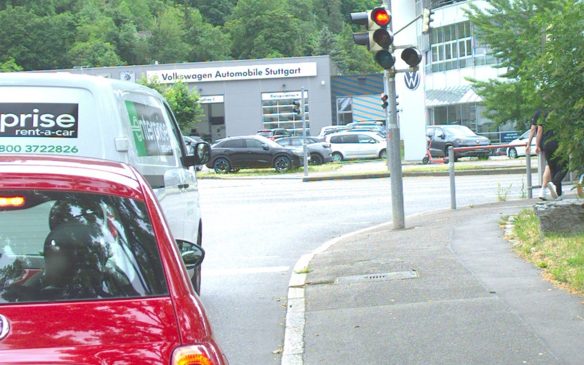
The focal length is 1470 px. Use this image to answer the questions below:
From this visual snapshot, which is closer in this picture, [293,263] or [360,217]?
[293,263]

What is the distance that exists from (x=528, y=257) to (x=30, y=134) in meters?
6.95

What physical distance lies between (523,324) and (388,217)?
13.0 m

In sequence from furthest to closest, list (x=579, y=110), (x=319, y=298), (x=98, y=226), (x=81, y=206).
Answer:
(x=579, y=110) > (x=319, y=298) > (x=98, y=226) > (x=81, y=206)

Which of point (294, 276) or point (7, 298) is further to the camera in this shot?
point (294, 276)

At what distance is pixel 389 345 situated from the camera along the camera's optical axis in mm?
9895

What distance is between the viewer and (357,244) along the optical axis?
18.6 metres

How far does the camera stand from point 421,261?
14.9 m

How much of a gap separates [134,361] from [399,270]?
10.2 meters

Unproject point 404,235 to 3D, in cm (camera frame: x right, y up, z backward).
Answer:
(146, -68, -1913)

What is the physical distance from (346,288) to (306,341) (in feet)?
9.64

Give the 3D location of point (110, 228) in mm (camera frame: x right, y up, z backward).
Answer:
(-551, -139, -4465)

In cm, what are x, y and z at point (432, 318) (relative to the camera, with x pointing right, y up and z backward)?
(105, -101, -1102)

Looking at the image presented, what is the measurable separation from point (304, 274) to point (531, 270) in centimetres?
239

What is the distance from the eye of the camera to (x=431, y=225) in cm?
2046

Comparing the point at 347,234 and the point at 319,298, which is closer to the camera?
the point at 319,298

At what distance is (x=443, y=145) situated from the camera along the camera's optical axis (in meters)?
62.4

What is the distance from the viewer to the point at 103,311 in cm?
427

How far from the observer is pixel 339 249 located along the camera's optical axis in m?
18.3

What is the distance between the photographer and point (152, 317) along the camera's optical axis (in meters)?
4.41

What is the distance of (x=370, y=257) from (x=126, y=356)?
38.3 ft

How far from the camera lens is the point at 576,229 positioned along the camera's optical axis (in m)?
15.5

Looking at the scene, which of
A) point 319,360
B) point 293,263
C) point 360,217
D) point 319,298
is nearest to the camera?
point 319,360
